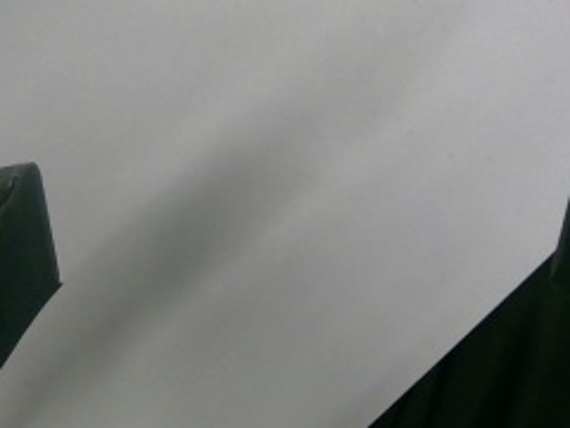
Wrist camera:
### Please report the distance between the lens and the point at (96, 108).
About 0.153 m from the camera.

### Which is nearer to the camera, would you say: the point at (423, 229) or the point at (72, 53)?
The point at (72, 53) is closer to the camera.

### quick q: the point at (324, 203) farther from cam than the point at (100, 108)? Write 1 for yes and 0 for no.
1

### what is distance of the point at (374, 191) to the camera
0.187 m, roughly.

